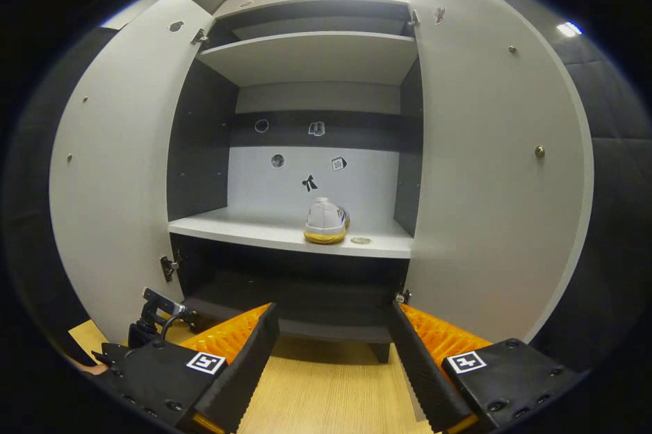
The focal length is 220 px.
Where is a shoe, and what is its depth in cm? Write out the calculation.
Position in the image: (329, 217)
Endpoints: (307, 216), (346, 229)
Size in the image = √((346 - 307)² + (229 - 216)²) = 41 px
Real size ≈ 6.5 cm
Depth = focal length × real size / size in the image = 220 × 6.5 / 41 = 34.9 cm
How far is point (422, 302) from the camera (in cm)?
26.1
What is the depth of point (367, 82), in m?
0.519
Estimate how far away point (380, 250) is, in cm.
33.7
